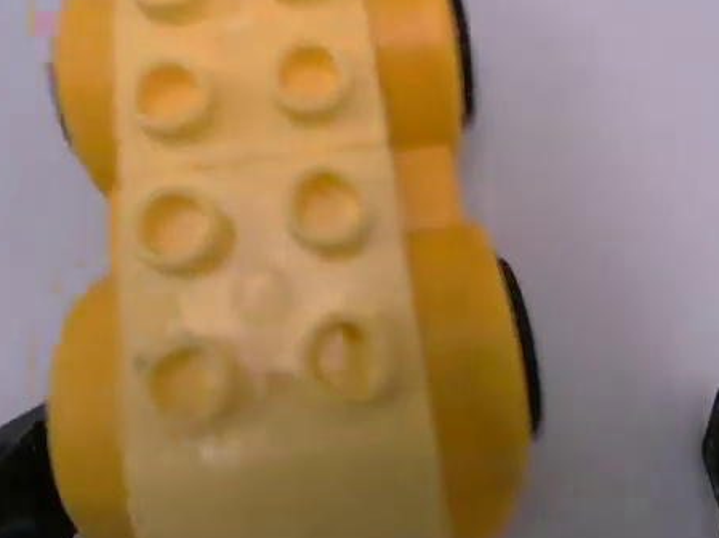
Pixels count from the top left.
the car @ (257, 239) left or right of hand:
Left.
